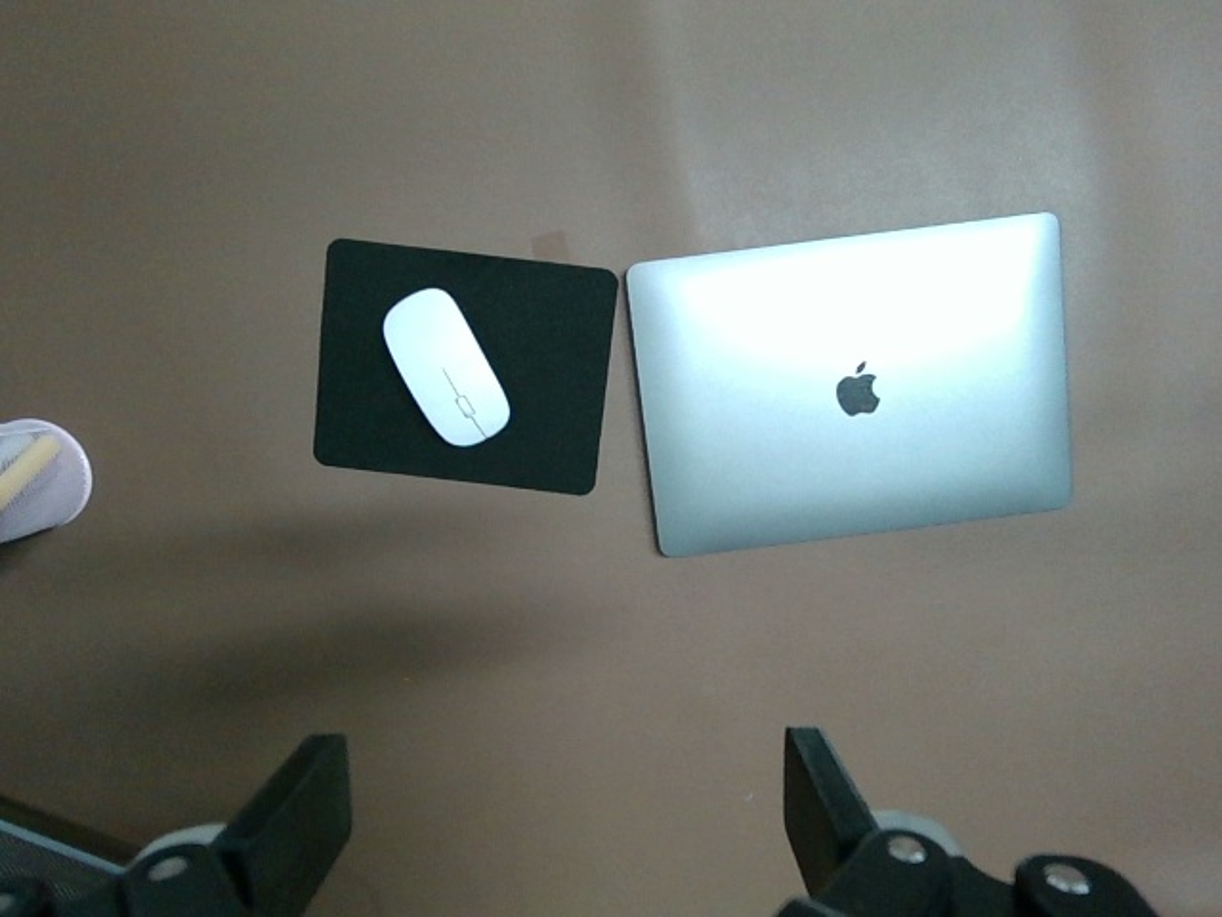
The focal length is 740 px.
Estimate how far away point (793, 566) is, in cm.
54.8
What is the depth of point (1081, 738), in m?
0.57
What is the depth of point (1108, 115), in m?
0.51
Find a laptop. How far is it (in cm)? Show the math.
Pixel: (863, 383)
Opposite edges: (641, 412), (1064, 359)
Span in pixels = √((1064 - 641)² + (412 - 359)²) = 426 px
Physical span ≈ 30.3 cm
Distance from the camera = focal length × physical span / span in pixels = 740 × 30.3 / 426 = 52.6 cm
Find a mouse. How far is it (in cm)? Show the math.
Pixel: (440, 358)
Opposite edges: (406, 296), (482, 440)
Span in pixels = √((482 - 406)² + (440 - 296)²) = 163 px
Physical span ≈ 11.1 cm
Distance from the camera = focal length × physical span / span in pixels = 740 × 11.1 / 163 = 50.4 cm
